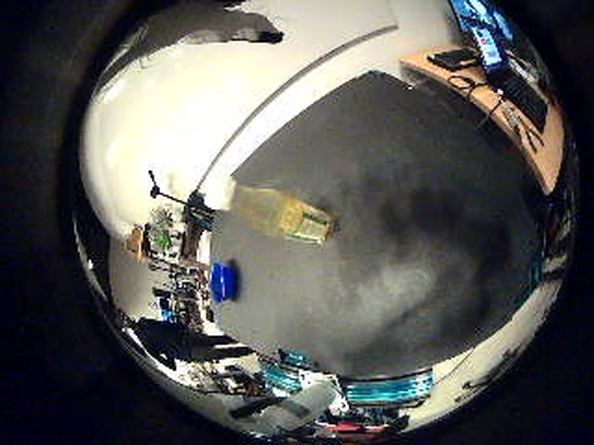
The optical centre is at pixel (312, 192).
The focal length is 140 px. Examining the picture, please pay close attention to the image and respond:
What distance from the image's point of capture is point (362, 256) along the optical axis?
0.231 metres

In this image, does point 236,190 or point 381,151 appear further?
point 381,151

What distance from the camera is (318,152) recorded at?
0.422 m

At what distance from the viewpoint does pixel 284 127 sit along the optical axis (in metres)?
0.672

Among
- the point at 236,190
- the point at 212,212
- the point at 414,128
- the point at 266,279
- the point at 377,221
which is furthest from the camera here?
the point at 212,212

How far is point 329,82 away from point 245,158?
655 millimetres

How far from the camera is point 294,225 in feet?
0.646

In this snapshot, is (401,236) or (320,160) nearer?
(401,236)

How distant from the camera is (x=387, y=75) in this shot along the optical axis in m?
0.437

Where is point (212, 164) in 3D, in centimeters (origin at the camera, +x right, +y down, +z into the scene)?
(-76.3, -16.1, 77.6)

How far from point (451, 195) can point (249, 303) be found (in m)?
0.579

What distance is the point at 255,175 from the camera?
0.609 m

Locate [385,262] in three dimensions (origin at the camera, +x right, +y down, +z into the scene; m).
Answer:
(0.102, 0.126, 0.207)

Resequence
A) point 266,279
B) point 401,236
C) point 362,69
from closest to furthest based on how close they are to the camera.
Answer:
point 401,236, point 266,279, point 362,69

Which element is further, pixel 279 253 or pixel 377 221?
pixel 279 253

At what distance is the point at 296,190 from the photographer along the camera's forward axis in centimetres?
40.3

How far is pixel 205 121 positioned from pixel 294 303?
880mm

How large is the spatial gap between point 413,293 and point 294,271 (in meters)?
0.247

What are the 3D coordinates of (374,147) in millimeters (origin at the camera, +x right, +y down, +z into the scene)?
(120, -98, 322)

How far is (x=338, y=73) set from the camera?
1.735ft

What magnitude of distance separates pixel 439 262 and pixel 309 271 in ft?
0.811

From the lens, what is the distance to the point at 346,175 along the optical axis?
330 mm

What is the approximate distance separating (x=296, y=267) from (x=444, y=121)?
0.493 m
